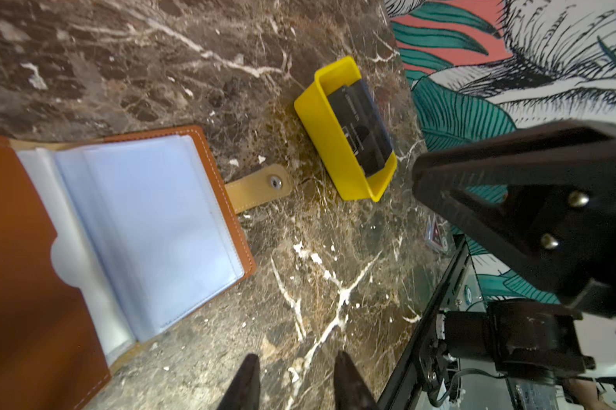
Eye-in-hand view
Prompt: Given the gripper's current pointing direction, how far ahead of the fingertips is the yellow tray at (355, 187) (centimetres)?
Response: 19.3

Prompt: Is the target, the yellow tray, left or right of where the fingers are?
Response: right

